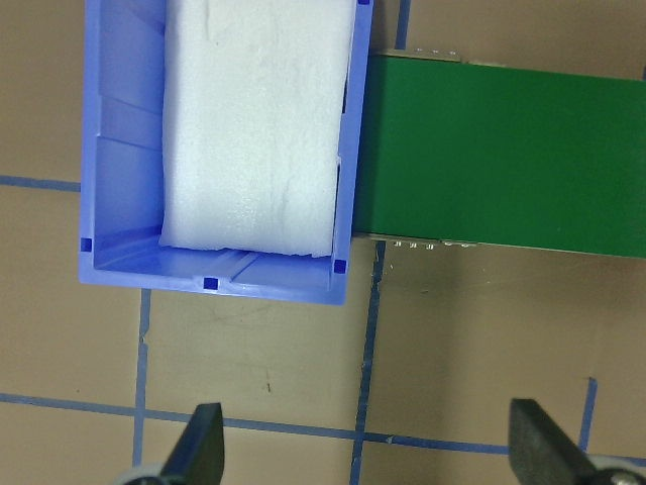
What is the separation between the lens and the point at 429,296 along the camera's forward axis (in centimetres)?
49.7

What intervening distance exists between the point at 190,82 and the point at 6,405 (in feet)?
1.352

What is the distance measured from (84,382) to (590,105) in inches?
22.74

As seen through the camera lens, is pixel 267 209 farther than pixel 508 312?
No

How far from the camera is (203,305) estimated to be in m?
0.504

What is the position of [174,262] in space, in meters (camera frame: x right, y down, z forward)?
(-0.139, 0.018, 0.416)

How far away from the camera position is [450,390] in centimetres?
51.0

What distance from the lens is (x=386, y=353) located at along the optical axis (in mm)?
506

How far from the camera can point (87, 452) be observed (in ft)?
1.731

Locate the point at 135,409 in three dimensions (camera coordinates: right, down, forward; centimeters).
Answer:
(-21.6, 18.5, 52.0)

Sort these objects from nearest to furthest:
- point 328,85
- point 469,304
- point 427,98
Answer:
point 427,98 < point 328,85 < point 469,304

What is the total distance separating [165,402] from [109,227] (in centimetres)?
23.3

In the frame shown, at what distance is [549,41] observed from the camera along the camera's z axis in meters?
0.459

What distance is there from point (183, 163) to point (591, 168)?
1.223 feet

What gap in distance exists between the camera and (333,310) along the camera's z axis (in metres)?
0.501

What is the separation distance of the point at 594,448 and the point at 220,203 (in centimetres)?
47.9

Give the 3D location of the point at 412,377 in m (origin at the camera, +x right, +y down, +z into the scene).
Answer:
(0.087, 0.146, 0.509)

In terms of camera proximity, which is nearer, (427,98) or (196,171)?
(427,98)

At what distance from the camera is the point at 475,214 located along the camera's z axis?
418 millimetres

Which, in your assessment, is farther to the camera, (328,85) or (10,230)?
(10,230)

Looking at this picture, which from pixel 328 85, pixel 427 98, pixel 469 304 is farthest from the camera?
pixel 469 304

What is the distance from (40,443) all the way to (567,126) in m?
0.636

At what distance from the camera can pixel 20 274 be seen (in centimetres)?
50.4
